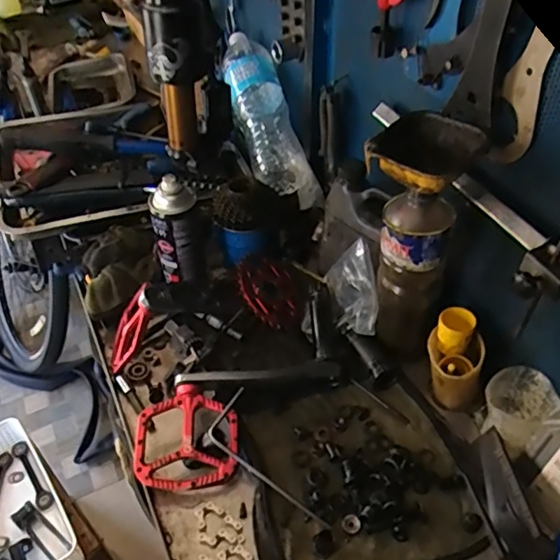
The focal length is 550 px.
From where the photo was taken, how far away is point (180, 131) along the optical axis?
1.903ft

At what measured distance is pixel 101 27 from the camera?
1489 millimetres

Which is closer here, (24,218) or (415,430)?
(415,430)

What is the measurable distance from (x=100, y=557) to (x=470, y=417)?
90.5 centimetres

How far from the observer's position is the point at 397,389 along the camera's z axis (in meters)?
0.685

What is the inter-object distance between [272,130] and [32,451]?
0.816 m

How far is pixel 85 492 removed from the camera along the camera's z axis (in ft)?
4.962

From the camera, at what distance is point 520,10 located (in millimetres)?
450

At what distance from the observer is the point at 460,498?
59.1 cm

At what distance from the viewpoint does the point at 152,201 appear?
72.4 cm

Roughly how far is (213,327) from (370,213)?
0.260 metres

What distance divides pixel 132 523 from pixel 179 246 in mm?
1086

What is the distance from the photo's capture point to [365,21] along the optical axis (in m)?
0.682

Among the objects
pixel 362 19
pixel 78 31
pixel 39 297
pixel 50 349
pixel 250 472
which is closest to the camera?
pixel 250 472

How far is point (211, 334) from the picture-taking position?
0.738 m

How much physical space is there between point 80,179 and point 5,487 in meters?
0.656

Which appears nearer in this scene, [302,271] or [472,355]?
[472,355]

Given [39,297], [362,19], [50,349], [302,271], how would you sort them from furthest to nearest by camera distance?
1. [39,297]
2. [50,349]
3. [302,271]
4. [362,19]

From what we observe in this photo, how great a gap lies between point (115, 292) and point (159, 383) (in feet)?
0.488

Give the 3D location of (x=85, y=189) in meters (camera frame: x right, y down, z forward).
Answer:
(-0.298, -0.139, 0.842)

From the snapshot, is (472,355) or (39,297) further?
(39,297)

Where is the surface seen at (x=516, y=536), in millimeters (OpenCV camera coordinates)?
(233, 252, 539)

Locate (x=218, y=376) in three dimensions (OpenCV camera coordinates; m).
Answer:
(-0.073, 0.114, 0.642)
